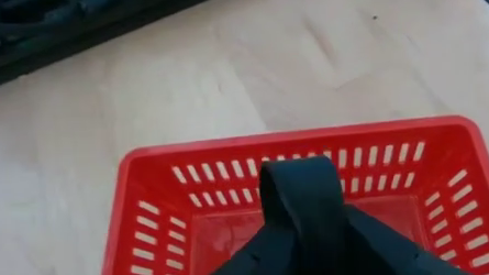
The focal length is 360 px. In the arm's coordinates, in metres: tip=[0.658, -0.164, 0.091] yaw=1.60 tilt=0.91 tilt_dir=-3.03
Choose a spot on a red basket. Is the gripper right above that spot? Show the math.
Red basket: pixel (419, 180)
Going straight down, the gripper lands at: (319, 215)
Offset right in the image ≈ 0.049 m
Offset up in the image ≈ 0.039 m
Image right, in the arm's axes = (cos(yaw), sin(yaw)) = (cos(1.60), sin(1.60)) = (-0.029, 1.000)
Image up, in the arm's axes = (-sin(yaw), cos(yaw)) = (-1.000, -0.029)
Move = offset right × image right + offset up × image up = 0.049 × (-0.029, 1.000) + 0.039 × (-1.000, -0.029) = (-0.040, 0.048) m
Goal = tip + move = (0.658, -0.164) + (-0.040, 0.048) = (0.618, -0.116) m
Distance to move = √((-0.040)² + 0.048²) = 0.062 m
Lined up (within 0.02 m)? 0.062 ≥ 0.02, so no
